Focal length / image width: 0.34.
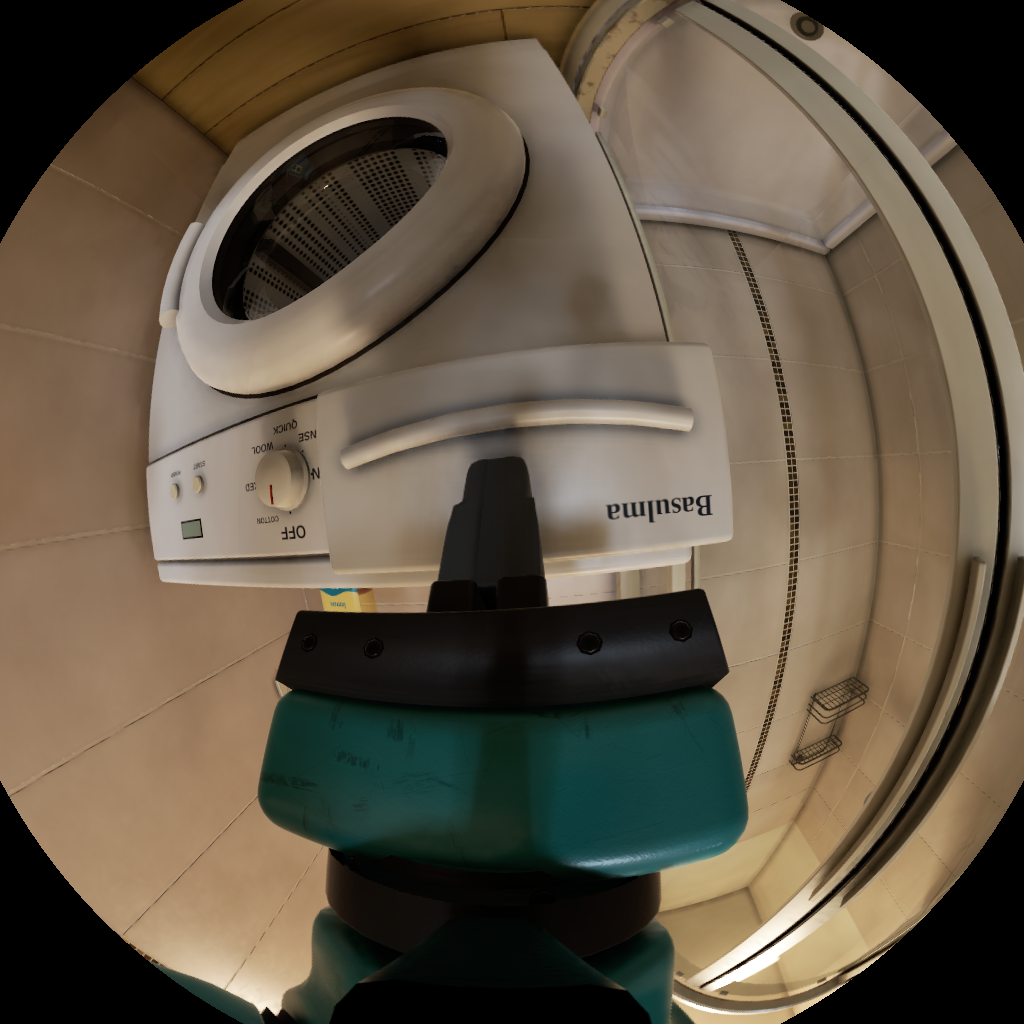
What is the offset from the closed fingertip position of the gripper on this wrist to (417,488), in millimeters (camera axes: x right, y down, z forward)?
(-38, -5, 16)

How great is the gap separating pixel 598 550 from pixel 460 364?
9.9 cm

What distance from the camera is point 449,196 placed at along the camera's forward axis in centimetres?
18.3

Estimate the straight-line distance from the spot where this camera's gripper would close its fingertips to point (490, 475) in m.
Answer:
0.022

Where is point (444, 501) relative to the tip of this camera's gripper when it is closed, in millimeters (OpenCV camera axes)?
(-26, 1, 15)

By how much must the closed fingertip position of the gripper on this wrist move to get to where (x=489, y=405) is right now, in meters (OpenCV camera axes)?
(-0.007, -0.039, 0.010)

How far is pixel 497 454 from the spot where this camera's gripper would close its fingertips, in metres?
0.022

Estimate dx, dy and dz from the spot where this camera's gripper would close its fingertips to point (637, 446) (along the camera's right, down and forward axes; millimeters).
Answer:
(55, -22, 5)

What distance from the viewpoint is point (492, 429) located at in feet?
0.446

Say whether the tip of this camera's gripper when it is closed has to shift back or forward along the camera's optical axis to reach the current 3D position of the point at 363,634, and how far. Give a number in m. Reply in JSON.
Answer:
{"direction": "back", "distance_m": 0.064}

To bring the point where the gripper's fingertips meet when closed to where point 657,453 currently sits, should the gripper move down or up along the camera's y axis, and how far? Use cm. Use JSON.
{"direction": "up", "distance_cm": 1.9}

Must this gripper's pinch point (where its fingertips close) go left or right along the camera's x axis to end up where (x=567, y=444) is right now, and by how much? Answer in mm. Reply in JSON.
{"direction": "right", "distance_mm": 25}

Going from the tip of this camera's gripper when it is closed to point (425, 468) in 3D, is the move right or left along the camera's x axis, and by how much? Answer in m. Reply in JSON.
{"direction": "left", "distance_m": 0.035}

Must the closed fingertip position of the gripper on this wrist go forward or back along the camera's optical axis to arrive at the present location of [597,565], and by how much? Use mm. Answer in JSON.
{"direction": "forward", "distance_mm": 94}

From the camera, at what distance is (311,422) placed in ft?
0.777

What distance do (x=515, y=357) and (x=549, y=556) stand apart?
8.6 centimetres

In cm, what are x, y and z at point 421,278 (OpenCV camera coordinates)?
(-6.4, -16.6, 20.4)

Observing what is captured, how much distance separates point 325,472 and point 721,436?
0.184m

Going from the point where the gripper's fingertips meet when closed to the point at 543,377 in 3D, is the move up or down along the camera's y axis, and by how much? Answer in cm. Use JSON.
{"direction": "up", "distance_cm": 5.1}

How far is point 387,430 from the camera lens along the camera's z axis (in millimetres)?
147
